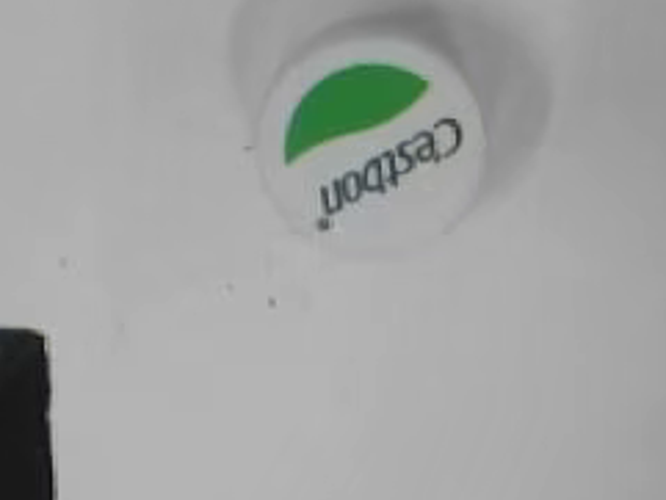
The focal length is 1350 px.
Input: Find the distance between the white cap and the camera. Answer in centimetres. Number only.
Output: 17.2
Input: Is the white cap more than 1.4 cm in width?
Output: yes
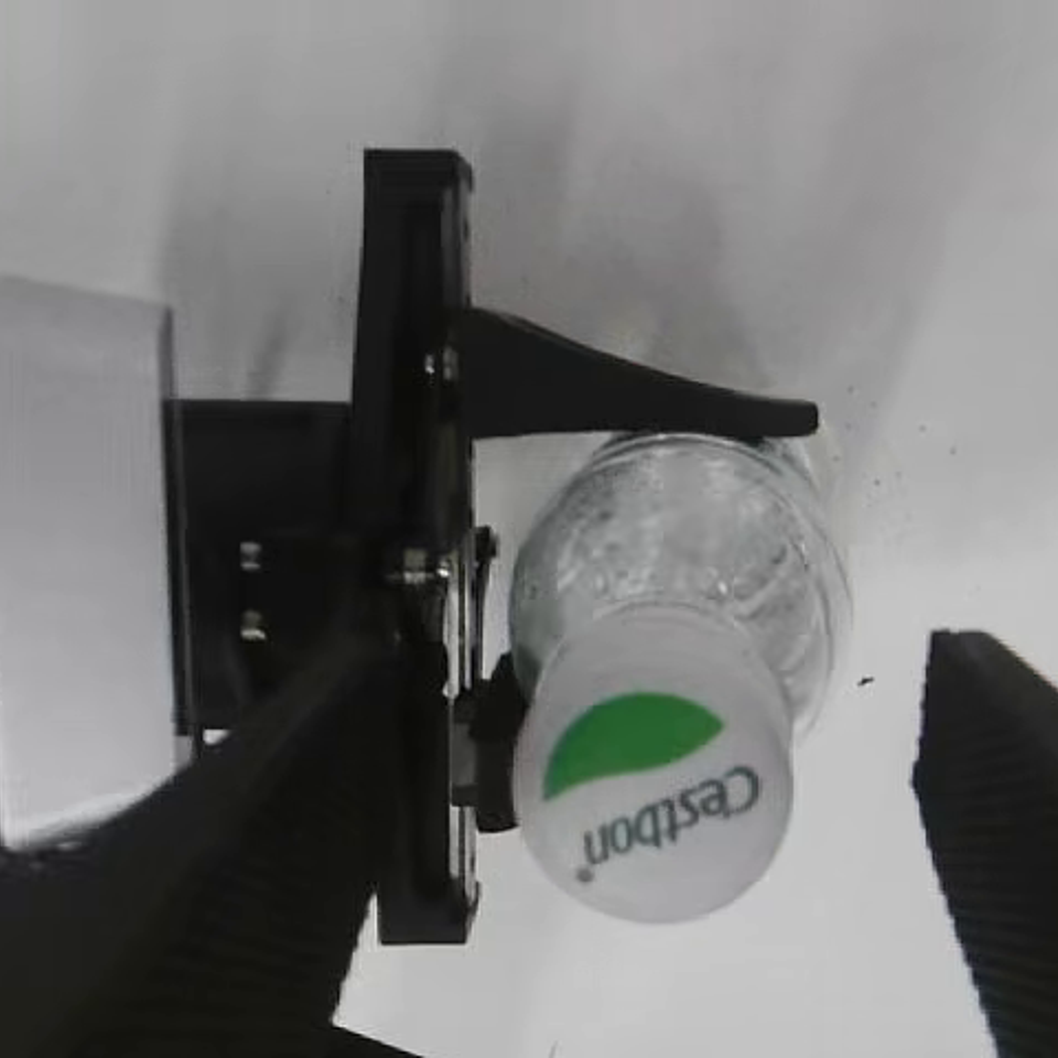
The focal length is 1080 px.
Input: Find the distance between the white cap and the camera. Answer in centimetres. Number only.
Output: 12.0
